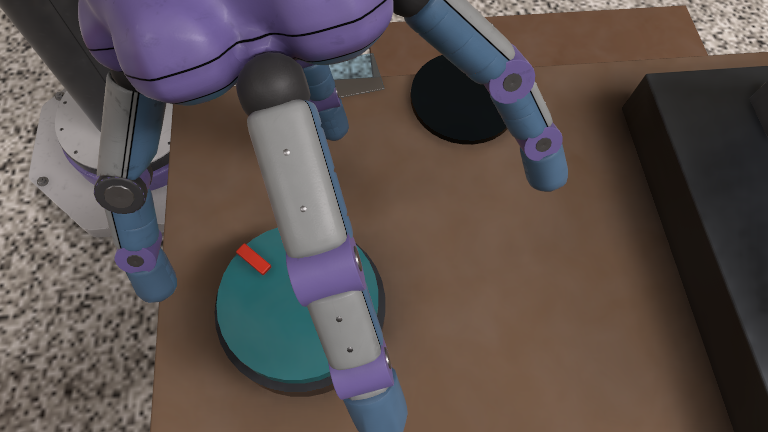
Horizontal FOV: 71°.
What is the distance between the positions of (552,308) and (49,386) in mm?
1138

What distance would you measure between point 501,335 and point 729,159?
20.4cm

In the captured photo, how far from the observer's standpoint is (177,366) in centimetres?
35.6

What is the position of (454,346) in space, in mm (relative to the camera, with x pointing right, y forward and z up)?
(48, 367, -88)

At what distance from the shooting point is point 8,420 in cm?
109.4

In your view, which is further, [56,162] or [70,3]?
[56,162]

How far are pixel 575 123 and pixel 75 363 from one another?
1137 mm

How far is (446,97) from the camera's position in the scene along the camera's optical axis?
446 millimetres

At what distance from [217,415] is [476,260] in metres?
0.203

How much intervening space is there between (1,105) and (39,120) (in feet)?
0.549

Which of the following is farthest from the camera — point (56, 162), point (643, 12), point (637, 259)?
point (56, 162)

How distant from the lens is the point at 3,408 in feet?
3.621

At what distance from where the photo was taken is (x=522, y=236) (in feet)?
1.321

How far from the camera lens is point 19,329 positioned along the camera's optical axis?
3.842 feet

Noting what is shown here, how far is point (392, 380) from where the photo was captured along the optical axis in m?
0.193

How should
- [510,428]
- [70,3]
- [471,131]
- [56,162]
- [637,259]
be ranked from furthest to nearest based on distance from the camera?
[56,162], [70,3], [471,131], [637,259], [510,428]

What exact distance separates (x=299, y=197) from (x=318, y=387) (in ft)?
0.639

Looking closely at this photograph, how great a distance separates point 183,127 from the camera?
1.423 feet

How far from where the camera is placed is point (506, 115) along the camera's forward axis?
0.845 feet

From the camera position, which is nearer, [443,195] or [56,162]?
[443,195]

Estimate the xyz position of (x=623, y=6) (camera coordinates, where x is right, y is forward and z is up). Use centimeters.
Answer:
(71.7, 162.3, 62.7)

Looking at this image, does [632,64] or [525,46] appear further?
[525,46]

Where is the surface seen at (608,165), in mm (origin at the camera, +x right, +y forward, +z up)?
(178, 431, 40)
